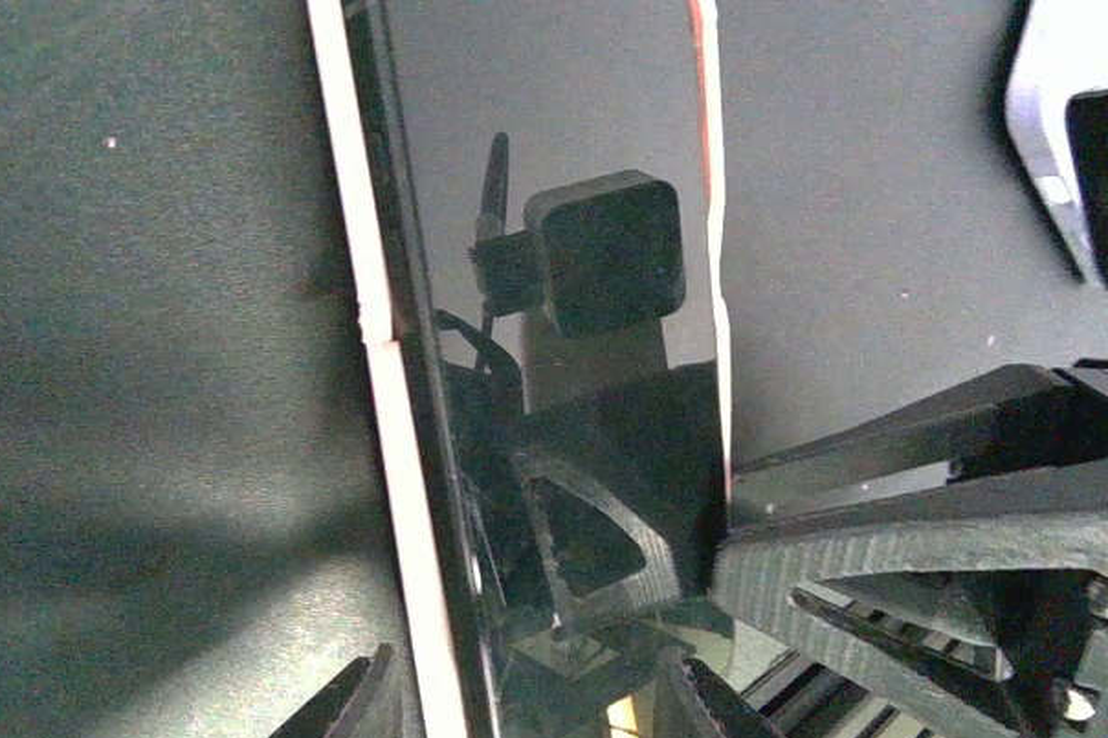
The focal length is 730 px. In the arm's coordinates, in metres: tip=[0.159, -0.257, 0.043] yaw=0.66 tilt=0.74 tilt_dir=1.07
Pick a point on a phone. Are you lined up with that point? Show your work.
Phone: at (527, 147)
Spot straight below the gripper: (418, 628)
Offset right in the image ≈ 0.016 m
Offset up in the image ≈ 0.074 m
Image right, in the arm's axes = (cos(yaw), sin(yaw)) = (cos(0.66), sin(0.66)) = (0.790, 0.613)
Image up, in the arm's axes = (-sin(yaw), cos(yaw)) = (-0.613, 0.790)
Move = offset right · image right + offset up · image up = 0.016 · (0.790, 0.613) + 0.074 · (-0.613, 0.790) = (-0.033, 0.068) m
Goal = tip + move = (0.159, -0.257) + (-0.033, 0.068) = (0.126, -0.189) m
Length of the move = √((-0.033)² + 0.068²) = 0.076 m
Lined up (within 0.02 m)? 0.076 ≥ 0.02, so no
